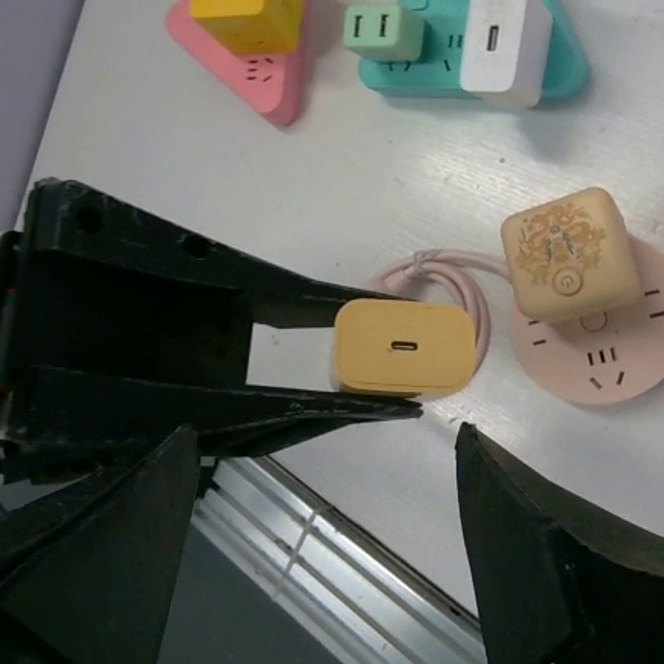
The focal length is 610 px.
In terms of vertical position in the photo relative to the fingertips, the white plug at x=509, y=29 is further up.
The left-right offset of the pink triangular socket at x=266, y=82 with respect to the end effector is 6 cm left.
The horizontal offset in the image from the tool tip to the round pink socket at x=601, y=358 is 15 cm right.
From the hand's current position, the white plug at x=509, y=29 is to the right.
